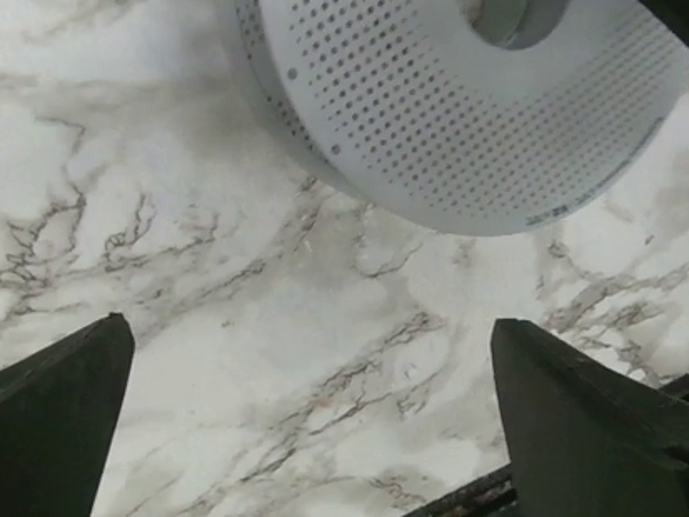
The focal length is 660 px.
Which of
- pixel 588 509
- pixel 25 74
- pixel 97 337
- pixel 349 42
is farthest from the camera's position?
pixel 25 74

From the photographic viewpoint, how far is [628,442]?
0.275 feet

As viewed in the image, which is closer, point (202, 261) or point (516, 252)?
point (202, 261)

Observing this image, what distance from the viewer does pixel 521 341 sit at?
0.139 meters

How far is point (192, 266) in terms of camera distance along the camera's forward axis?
0.289 meters

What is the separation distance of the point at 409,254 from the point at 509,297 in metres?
0.071

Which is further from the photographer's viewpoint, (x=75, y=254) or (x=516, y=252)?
(x=516, y=252)

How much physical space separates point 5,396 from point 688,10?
17.9cm

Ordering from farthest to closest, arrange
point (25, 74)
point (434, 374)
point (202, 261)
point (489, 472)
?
point (489, 472)
point (434, 374)
point (202, 261)
point (25, 74)

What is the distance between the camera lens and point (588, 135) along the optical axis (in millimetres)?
270

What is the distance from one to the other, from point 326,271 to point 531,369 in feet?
0.636

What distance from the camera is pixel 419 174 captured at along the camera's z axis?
24.4 cm

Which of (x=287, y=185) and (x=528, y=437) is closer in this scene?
(x=528, y=437)

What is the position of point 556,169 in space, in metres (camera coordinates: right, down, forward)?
(0.087, -0.037, 0.267)

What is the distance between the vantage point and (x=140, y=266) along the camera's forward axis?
0.280 metres

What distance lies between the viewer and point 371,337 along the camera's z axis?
334 mm

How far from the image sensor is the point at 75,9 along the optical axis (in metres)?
0.245

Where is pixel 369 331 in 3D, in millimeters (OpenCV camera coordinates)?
(13, 37, 333)

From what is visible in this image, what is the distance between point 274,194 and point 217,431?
0.385ft

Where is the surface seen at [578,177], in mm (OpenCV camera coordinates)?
(98, -34, 274)

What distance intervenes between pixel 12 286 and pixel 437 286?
0.199 meters

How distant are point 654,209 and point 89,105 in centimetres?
31.7

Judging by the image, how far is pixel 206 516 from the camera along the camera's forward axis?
1.062 feet
